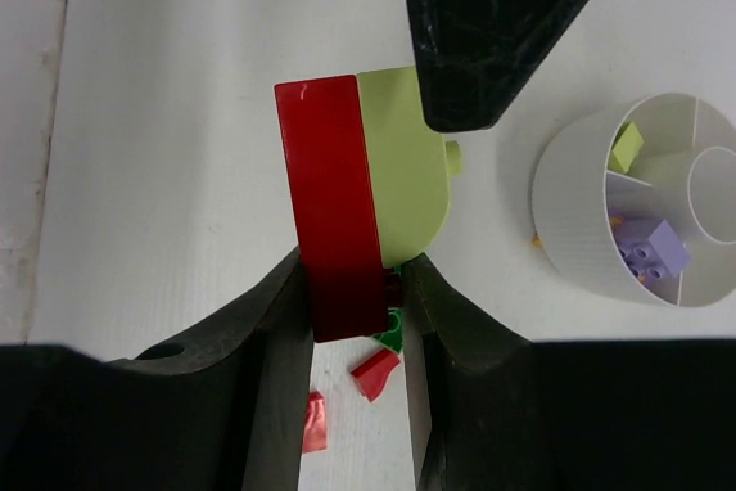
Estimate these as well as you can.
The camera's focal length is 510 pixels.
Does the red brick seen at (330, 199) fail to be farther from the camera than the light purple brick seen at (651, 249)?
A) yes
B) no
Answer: A) yes
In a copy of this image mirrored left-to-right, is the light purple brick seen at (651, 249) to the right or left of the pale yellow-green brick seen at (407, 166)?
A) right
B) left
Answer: B) left
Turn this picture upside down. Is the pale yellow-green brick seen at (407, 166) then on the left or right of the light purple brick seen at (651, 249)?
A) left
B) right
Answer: B) right
